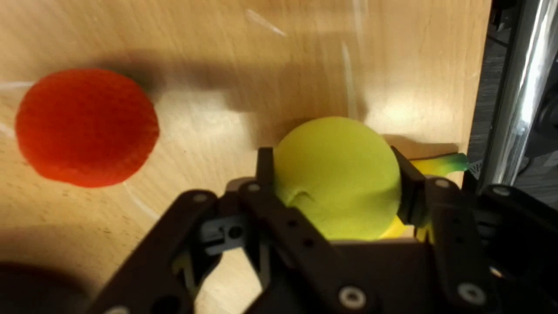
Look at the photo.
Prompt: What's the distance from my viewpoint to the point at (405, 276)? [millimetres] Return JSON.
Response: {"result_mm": 80}

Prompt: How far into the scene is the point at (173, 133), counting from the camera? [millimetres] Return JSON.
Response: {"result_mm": 157}

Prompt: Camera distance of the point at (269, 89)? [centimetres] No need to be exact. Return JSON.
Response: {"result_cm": 15}

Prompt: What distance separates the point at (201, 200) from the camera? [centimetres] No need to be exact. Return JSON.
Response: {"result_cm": 11}

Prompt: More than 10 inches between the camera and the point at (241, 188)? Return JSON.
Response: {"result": false}

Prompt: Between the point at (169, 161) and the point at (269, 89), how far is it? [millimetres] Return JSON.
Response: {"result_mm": 66}

